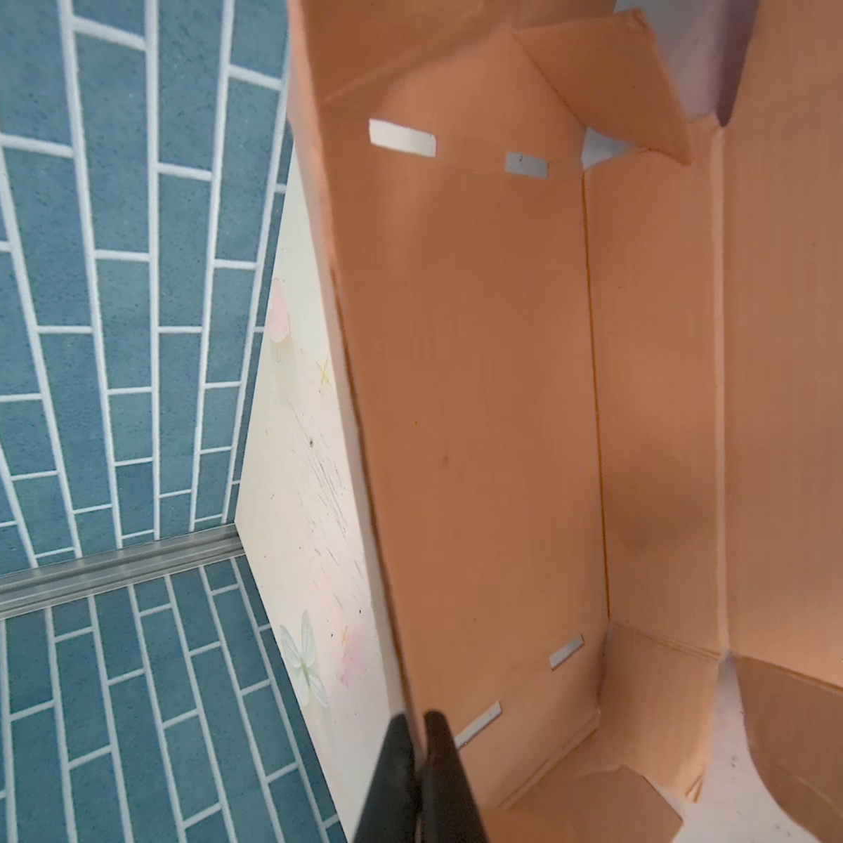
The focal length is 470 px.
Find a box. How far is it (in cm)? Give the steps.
Pixel: (725, 388)
Edges: (698, 119), (698, 796)
Size in pixels = 796 − 119 = 677 px
Actual size ≈ 19.5 cm
Depth = focal length × actual size / size in pixels = 470 × 19.5 / 677 = 13.5 cm
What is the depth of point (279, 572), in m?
0.510
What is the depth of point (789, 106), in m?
0.115
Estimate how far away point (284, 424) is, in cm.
43.4
